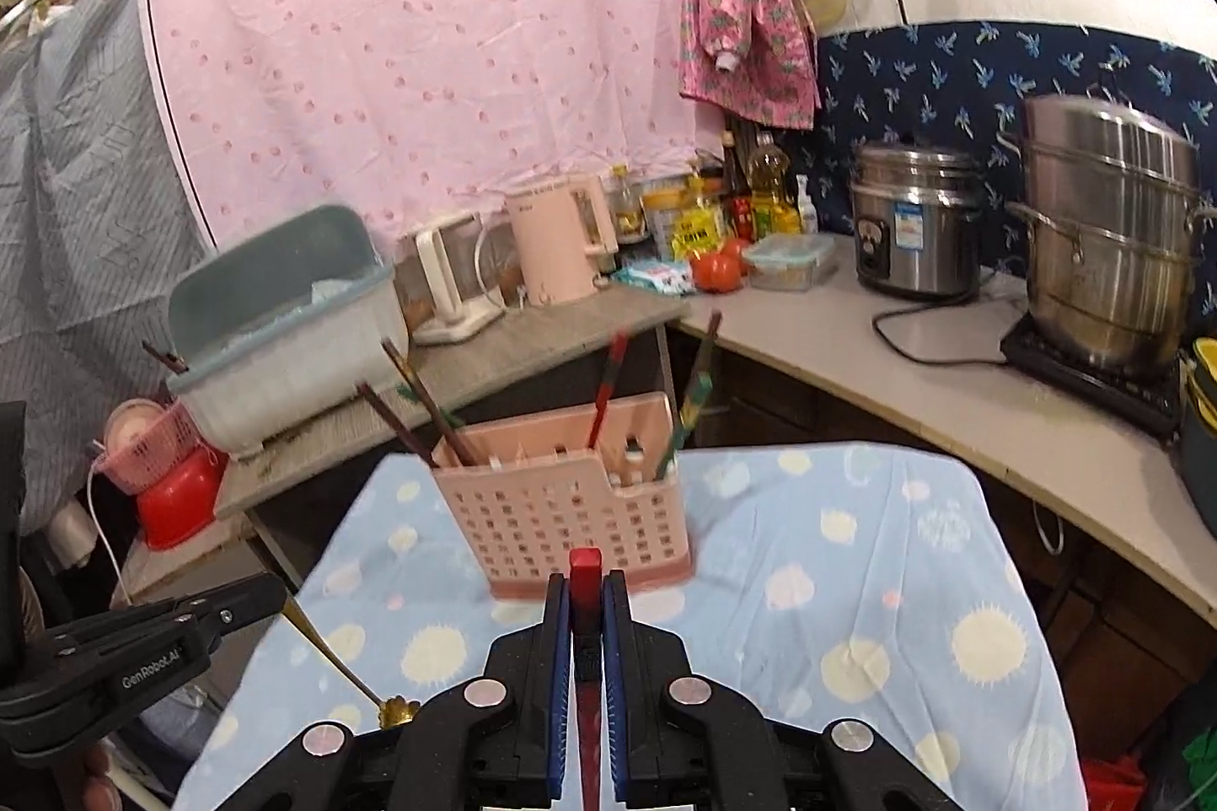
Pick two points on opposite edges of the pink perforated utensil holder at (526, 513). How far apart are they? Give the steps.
Actual size ≈ 17.9 cm
Opposite edges: (456, 520), (679, 486)
Size in the image = √((679 - 456)² + (520 - 486)²) = 226 px
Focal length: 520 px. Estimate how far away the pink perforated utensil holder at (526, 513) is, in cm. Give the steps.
Depth = focal length × actual size / size in the image = 520 × 17.9 / 226 = 41.2 cm
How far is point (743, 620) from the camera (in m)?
0.378
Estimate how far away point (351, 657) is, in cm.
42.8
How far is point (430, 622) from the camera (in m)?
0.451
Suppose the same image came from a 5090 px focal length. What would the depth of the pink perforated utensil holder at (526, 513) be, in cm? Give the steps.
Depth = focal length × actual size / size in the image = 5090 × 17.9 / 226 = 403.1 cm
